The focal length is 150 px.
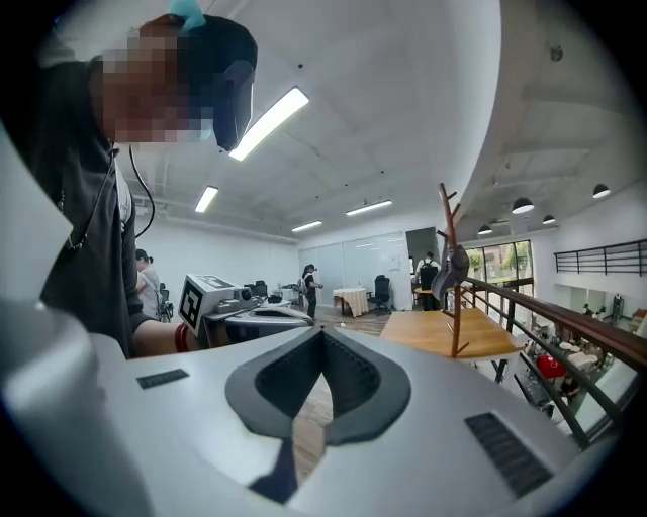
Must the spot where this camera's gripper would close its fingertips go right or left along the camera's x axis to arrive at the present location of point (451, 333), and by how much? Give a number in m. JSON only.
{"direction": "right", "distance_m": 0.887}

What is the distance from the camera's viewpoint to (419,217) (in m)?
3.699

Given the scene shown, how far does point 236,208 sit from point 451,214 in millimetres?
5044

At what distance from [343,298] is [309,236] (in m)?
2.869

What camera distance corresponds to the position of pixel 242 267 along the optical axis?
447.8cm

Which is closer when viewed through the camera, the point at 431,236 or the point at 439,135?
the point at 439,135

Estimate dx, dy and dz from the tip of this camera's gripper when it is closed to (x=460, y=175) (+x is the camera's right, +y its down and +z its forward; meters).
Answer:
(1.653, -1.028, 1.275)

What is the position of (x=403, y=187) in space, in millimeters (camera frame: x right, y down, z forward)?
(2148, -1858, 3737)

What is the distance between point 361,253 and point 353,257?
29.6 cm

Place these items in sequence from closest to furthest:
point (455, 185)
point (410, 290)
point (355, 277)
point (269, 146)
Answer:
point (455, 185) → point (269, 146) → point (410, 290) → point (355, 277)

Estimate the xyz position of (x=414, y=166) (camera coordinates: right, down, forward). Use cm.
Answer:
(204.2, -203.2, 292.1)

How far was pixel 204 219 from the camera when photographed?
3.470 metres

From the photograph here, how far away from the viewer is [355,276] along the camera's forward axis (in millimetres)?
4673

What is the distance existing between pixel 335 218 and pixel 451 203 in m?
3.565

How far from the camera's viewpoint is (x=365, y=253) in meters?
4.541

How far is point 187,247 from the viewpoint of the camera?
3.341 meters

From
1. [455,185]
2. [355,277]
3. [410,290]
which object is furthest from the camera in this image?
[355,277]

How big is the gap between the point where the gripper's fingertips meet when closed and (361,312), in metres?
4.033

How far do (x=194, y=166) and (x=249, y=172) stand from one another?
1.142 metres

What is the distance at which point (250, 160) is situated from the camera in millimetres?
2530

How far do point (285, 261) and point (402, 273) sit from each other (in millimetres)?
4054

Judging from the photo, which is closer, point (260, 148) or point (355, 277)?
point (260, 148)

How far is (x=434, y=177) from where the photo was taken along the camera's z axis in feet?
10.507

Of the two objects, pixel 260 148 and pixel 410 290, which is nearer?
pixel 260 148

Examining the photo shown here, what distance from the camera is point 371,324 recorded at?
3096mm

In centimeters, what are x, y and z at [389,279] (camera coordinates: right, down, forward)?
(179.4, 67.5, 406.8)

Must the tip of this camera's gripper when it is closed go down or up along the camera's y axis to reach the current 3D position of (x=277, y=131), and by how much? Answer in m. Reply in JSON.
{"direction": "up", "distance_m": 2.024}
